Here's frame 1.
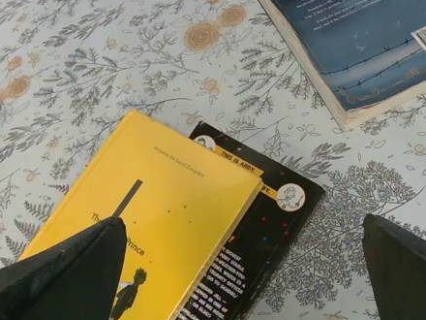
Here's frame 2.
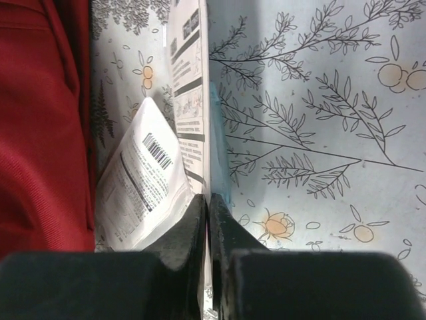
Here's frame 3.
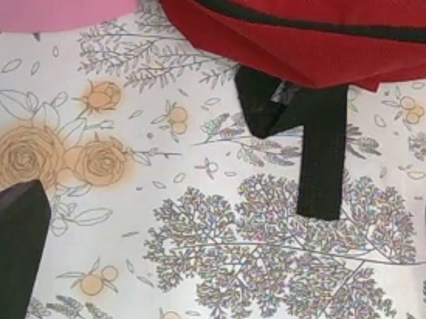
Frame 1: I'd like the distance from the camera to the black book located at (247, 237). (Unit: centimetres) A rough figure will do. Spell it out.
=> thirty-three centimetres
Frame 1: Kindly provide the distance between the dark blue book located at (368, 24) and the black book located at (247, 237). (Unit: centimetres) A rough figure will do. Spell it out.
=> twenty-two centimetres
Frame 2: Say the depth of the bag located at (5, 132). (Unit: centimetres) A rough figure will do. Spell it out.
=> fifteen centimetres
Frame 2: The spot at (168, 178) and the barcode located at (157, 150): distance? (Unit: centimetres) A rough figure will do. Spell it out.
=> two centimetres
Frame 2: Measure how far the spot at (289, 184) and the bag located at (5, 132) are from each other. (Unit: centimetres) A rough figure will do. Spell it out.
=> sixteen centimetres
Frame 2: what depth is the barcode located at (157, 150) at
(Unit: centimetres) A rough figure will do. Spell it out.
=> twenty centimetres
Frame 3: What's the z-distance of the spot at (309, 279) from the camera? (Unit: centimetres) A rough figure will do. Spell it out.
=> thirty-eight centimetres
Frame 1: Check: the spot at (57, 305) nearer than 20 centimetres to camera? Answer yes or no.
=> yes
